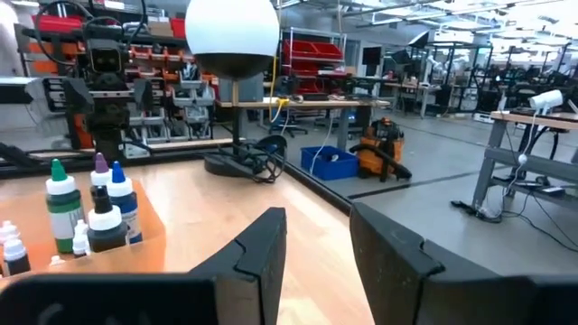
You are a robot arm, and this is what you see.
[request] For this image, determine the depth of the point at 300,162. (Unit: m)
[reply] 3.088 m
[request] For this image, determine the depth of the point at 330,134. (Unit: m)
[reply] 4.083 m
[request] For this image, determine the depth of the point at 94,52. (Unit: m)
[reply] 0.484 m
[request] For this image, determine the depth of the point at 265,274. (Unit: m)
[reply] 0.060 m
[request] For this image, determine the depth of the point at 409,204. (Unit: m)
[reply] 2.442 m
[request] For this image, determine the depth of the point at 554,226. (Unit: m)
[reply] 2.234 m
